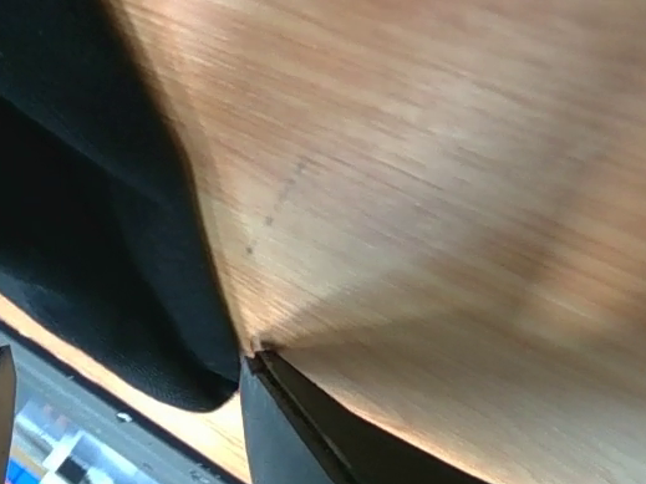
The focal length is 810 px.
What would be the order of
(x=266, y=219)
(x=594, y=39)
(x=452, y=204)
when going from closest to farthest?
1. (x=594, y=39)
2. (x=452, y=204)
3. (x=266, y=219)

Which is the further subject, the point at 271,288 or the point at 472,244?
the point at 271,288

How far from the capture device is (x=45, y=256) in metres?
0.119

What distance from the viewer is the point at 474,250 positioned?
83 mm

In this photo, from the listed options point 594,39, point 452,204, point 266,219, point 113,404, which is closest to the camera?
point 594,39

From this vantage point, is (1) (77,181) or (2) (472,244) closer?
(2) (472,244)

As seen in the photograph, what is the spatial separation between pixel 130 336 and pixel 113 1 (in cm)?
7.5

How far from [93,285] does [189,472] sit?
9.67 inches

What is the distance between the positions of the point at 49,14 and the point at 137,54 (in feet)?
0.034

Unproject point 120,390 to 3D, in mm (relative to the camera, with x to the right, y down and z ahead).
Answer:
(-78, 57, 301)

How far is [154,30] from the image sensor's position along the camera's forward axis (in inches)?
3.16

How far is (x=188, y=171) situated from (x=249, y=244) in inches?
0.57

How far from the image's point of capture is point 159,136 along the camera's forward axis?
0.321 feet

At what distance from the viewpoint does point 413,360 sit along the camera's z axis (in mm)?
114

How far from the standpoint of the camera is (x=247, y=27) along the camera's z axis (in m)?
0.072

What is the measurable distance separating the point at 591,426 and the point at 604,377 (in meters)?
0.013

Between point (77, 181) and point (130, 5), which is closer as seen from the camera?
point (130, 5)

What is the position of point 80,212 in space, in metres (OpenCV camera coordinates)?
(-0.036, -0.005, 0.117)

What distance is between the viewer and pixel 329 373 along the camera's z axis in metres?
0.138

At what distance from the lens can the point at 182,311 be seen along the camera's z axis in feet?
0.458

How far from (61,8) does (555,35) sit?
0.164 ft

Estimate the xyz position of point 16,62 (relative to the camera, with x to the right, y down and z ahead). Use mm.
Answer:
(-36, -21, 90)

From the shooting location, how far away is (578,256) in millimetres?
75
